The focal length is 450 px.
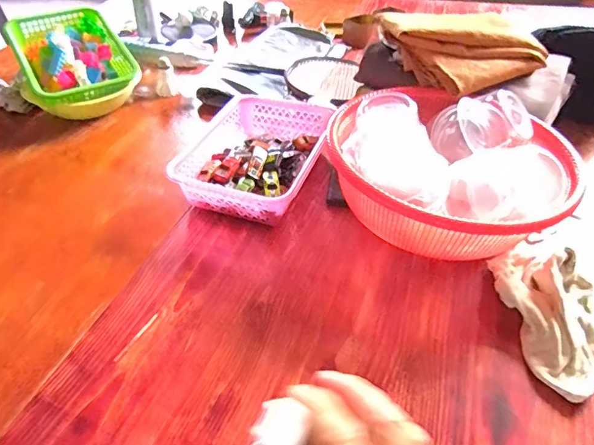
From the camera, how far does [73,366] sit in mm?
514

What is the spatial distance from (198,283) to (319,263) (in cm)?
17.8

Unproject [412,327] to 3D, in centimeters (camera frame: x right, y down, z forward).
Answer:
(14.4, 13.2, 57.2)

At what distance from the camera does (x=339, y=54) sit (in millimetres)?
1239

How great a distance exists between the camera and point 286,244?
0.678 metres

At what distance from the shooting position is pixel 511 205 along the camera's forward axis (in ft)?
1.987

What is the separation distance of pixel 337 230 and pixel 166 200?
29.8cm

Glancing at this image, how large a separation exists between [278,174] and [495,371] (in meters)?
0.431

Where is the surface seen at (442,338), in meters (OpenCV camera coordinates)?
(0.179, 0.143, 0.563)

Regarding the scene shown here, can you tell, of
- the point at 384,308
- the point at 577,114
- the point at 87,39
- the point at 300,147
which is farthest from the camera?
the point at 87,39

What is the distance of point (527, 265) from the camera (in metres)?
0.631

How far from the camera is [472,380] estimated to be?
20.47 inches

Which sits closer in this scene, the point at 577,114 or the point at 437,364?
the point at 437,364

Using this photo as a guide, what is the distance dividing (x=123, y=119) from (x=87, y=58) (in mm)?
179

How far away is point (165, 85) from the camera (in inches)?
41.18

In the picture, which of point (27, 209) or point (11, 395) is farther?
point (27, 209)

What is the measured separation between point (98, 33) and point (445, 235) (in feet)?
3.010

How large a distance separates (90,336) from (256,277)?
0.756 feet

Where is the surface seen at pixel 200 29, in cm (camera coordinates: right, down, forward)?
(-29.2, -58.3, 132.6)

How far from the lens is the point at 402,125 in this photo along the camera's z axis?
66.5 centimetres

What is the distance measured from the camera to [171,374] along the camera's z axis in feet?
1.671

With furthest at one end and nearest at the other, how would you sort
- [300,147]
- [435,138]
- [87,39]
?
[87,39], [300,147], [435,138]
